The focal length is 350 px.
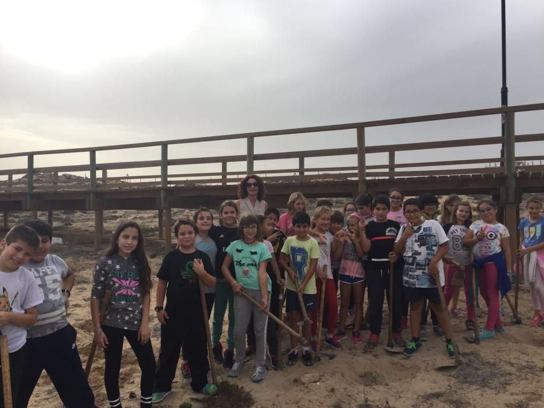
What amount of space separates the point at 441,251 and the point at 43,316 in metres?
3.78

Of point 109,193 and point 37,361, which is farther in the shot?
point 109,193

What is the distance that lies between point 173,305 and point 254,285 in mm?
824

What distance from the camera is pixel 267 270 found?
3.98m

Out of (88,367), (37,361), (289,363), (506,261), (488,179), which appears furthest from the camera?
(488,179)

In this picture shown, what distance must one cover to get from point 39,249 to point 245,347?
2.18m

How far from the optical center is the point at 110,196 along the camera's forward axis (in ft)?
38.9

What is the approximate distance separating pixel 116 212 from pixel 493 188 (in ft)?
87.6

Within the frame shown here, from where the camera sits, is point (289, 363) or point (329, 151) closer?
point (289, 363)

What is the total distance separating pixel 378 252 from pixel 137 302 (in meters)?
2.74

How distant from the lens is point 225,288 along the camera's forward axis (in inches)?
156

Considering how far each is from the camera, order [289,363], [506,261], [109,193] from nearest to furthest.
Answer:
1. [289,363]
2. [506,261]
3. [109,193]

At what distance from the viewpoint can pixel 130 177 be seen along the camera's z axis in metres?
10.9

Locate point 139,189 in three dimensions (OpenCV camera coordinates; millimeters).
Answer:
(-4149, -459, 11011)

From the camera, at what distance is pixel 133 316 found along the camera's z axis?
9.70ft

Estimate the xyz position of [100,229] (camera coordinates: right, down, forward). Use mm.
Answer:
(-5876, 871, 12107)

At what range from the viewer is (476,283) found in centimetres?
488

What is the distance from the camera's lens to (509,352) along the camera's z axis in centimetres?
404

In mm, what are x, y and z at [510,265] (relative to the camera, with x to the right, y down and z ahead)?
(3107, 807, 4602)

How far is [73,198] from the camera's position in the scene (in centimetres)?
1231

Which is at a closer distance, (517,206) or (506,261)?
(506,261)

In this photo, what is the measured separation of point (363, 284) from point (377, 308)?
0.33 meters

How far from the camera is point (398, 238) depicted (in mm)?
4155
